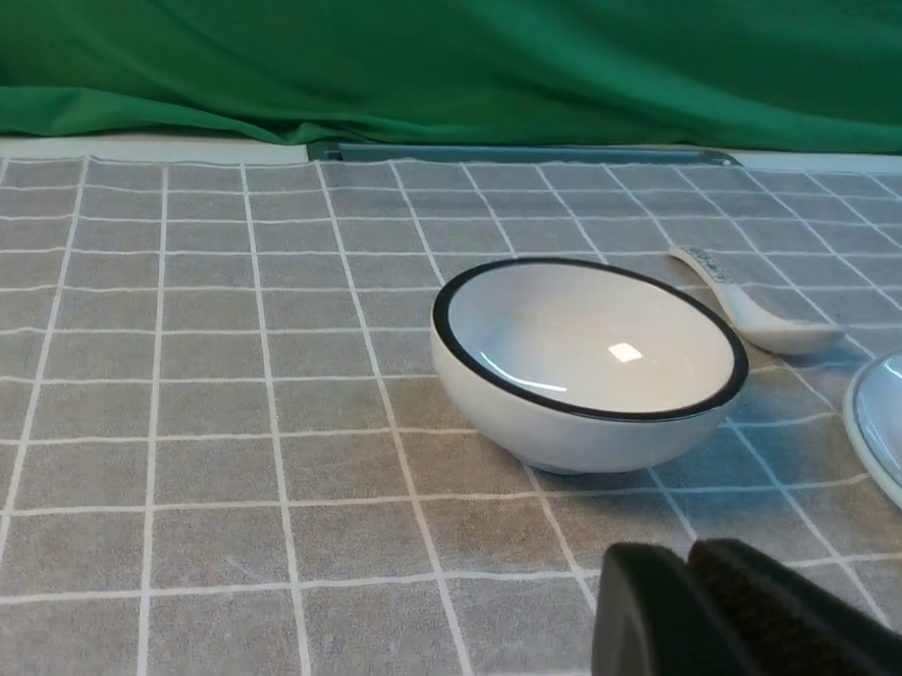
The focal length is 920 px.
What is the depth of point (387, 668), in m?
0.277
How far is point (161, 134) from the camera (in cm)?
61.3
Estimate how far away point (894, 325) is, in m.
0.472
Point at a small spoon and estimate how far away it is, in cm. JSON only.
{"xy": [779, 334], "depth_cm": 42.7}
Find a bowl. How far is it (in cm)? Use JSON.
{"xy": [593, 368], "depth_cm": 37.3}
